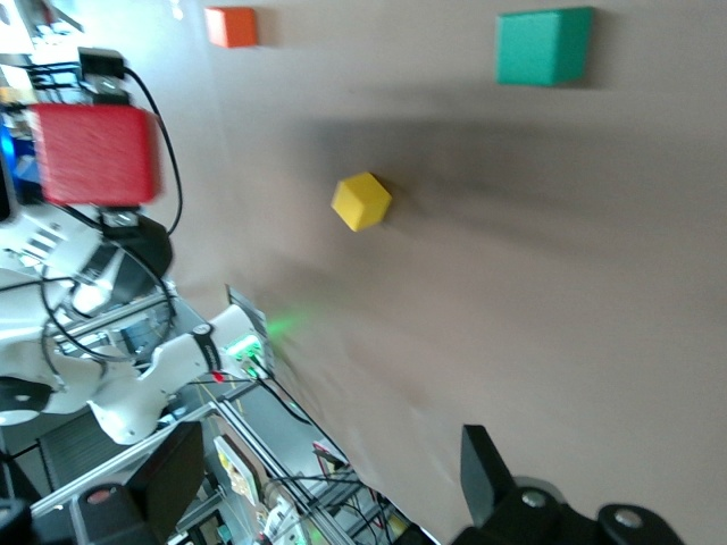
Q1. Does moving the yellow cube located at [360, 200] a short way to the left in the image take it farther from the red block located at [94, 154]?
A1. No

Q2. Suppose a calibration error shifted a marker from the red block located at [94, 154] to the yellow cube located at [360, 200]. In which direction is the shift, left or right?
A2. Right

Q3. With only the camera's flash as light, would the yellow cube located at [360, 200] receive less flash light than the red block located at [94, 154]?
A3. Yes

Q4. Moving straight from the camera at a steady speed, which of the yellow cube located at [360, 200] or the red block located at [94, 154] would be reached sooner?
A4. The red block

